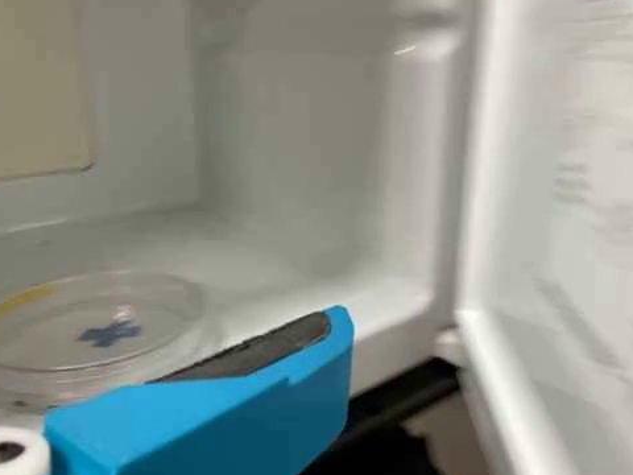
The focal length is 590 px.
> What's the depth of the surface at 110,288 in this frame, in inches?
14.1 inches
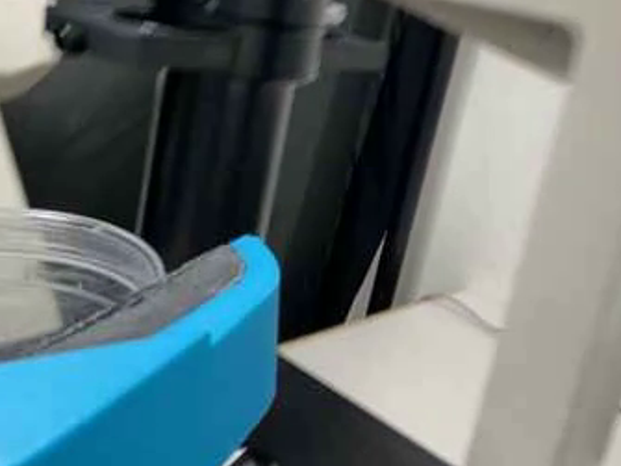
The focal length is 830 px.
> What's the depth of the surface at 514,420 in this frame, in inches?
8.5 inches
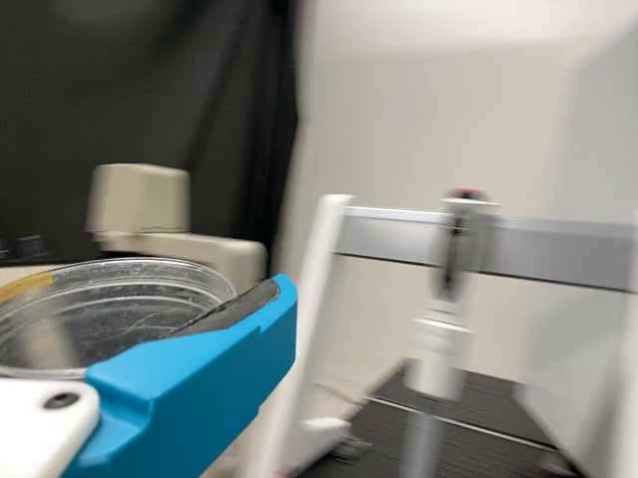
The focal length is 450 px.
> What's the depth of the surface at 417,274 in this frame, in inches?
41.3 inches
